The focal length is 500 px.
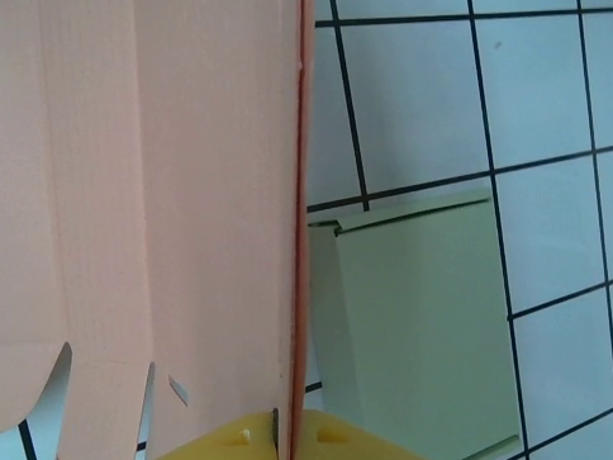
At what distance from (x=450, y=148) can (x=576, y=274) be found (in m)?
0.145

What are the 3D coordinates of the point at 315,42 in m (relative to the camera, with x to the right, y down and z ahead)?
(0.005, -0.104, 0.283)

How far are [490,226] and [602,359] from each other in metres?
0.190

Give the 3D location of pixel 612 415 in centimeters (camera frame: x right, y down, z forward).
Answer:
(23.8, 14.4, 39.5)

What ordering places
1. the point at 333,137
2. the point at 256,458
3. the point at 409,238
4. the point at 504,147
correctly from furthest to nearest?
the point at 504,147, the point at 333,137, the point at 409,238, the point at 256,458

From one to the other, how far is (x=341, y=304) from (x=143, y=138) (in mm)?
121

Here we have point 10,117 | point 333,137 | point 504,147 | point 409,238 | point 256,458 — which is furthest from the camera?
point 504,147

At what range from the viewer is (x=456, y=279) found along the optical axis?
0.899 feet

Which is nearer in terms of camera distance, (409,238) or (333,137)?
(409,238)

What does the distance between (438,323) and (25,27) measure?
0.235 m

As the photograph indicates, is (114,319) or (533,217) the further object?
(533,217)

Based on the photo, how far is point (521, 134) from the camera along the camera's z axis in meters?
0.350

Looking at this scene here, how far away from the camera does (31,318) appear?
0.644ft

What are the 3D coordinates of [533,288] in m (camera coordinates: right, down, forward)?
(0.158, 0.041, 0.357)

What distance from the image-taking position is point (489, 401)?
285 mm

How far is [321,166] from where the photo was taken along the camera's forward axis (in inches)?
11.20

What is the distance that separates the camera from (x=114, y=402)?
195mm

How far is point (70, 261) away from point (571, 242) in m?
0.337

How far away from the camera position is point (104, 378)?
0.649 feet

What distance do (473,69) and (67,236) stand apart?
265 mm

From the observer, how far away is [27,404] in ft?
0.640

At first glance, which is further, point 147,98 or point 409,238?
point 409,238

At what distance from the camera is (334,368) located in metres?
0.265
